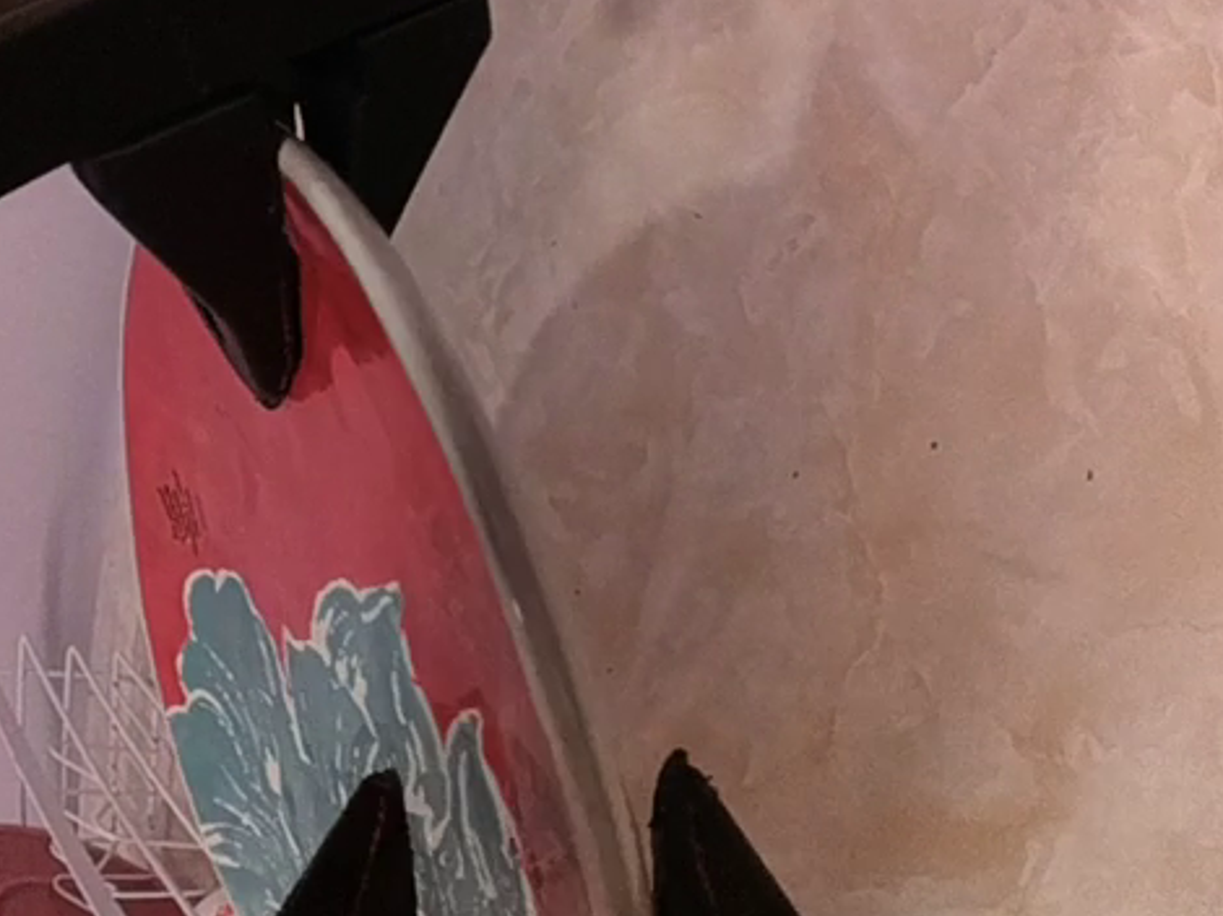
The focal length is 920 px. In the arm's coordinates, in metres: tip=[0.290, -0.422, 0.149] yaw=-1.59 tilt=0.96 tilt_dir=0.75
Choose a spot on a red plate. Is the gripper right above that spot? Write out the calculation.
Red plate: pixel (258, 610)
Spot straight below the gripper: (949, 635)
Gap right in the image ≈ -0.088 m
Gap up in the image ≈ 0.015 m
Image right, in the arm's axes = (cos(yaw), sin(yaw)) = (cos(-1.59), sin(-1.59)) = (-0.019, -1.000)
Image up, in the arm's axes = (-sin(yaw), cos(yaw)) = (1.000, -0.019)
Move = gap right × image right + gap up × image up = -0.088 × (-0.019, -1.000) + 0.015 × (1.000, -0.019) = (0.017, 0.088) m
Goal = tip + move = (0.290, -0.422) + (0.017, 0.088) = (0.307, -0.334) m
Length of the move = √(0.017² + 0.088²) = 0.090 m
Lined up (within 0.02 m)? 0.090 ≥ 0.02, so no
